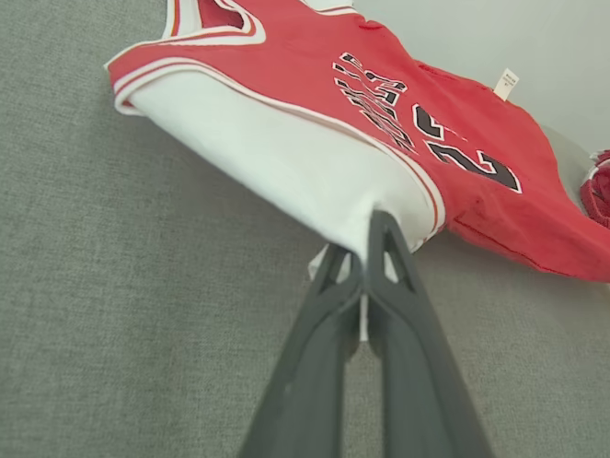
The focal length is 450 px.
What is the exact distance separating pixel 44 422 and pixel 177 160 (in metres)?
0.119

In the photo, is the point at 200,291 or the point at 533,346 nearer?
the point at 200,291

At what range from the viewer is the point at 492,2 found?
57.7 cm

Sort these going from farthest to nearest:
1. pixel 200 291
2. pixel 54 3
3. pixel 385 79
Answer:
pixel 385 79, pixel 54 3, pixel 200 291

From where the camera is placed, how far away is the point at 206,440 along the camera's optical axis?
6.74 inches

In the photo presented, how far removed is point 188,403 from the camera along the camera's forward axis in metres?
0.174

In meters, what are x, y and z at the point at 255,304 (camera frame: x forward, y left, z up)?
(0.203, 0.021, -0.034)

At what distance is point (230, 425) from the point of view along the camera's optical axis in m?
0.177

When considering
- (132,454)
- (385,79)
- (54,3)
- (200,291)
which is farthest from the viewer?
(385,79)

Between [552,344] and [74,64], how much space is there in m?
0.329

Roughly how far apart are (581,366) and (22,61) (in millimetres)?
372

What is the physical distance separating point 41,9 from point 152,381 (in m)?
0.196

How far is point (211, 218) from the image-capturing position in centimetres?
21.4

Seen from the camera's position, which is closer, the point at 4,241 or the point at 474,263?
the point at 4,241

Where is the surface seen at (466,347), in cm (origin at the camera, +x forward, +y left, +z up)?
(24.8, -9.3, -6.9)

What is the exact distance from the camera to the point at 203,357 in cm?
18.4

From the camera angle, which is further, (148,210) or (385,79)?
(385,79)

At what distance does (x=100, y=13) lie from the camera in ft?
0.830

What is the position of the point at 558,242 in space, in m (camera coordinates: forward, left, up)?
(0.266, -0.162, -0.009)

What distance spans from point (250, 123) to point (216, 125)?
1.1cm

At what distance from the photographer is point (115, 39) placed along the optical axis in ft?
0.811

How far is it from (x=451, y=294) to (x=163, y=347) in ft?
0.542

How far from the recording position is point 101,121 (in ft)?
0.700
